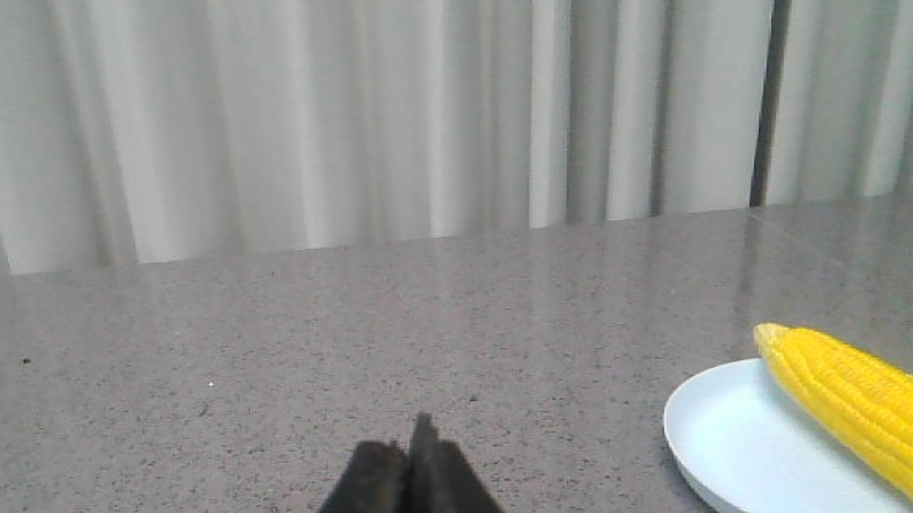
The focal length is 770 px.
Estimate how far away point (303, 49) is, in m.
0.73
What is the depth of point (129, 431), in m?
0.50
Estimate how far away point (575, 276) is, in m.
0.70
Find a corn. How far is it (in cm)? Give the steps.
Location: (855, 394)
Opposite edges: (823, 425), (879, 359)
Size in pixels = sqrt((879 - 823)**2 + (425 - 359)**2) = 87 px
Physical size ~ 4.8 cm
Distance from the camera = focal length * physical size / size in pixels = 770 * 4.8 / 87 = 42.5 cm
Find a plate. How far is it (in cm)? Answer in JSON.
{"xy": [753, 453], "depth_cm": 43.5}
